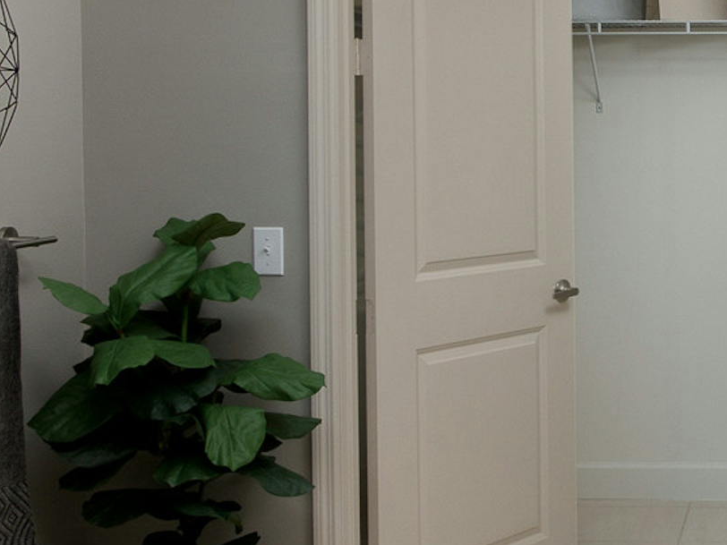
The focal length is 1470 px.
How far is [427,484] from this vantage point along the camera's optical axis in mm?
3291

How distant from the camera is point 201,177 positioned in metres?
3.15

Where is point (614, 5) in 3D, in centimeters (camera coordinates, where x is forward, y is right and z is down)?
(442, 78, -82)

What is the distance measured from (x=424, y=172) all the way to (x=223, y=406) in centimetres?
71

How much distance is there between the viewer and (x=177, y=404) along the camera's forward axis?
2779 mm

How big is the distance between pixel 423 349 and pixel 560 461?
2.09ft

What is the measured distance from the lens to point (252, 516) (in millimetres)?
3192

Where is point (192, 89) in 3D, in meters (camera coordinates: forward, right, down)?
(3.14, -0.32, -0.37)

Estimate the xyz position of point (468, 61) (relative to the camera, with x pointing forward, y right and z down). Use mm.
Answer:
(3303, 251, -472)

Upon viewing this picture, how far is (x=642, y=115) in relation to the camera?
4.74 metres

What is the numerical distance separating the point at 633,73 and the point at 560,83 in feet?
4.19

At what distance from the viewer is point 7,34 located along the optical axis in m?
2.85

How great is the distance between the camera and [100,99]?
320 centimetres

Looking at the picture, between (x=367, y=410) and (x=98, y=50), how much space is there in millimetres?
918

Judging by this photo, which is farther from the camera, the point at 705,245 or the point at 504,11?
the point at 705,245

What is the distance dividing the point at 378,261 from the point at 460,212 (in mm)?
283

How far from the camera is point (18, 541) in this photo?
2744 mm

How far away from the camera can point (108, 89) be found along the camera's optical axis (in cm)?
319

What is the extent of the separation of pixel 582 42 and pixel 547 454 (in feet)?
5.42
